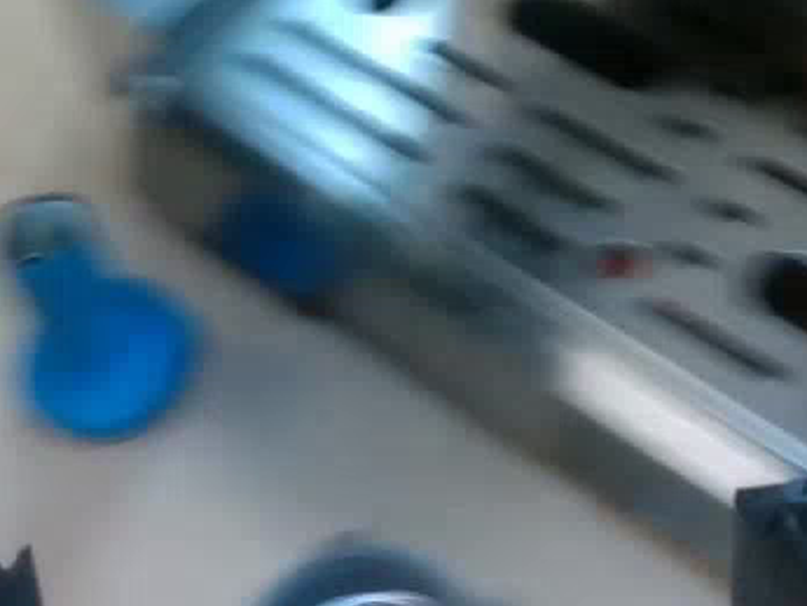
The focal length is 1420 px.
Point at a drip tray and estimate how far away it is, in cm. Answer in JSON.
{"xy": [695, 253], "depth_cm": 34.0}
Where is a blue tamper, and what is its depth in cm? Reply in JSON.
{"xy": [108, 361], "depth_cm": 37.7}
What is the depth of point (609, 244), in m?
0.345
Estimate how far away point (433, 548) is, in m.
0.369
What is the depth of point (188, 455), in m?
0.398
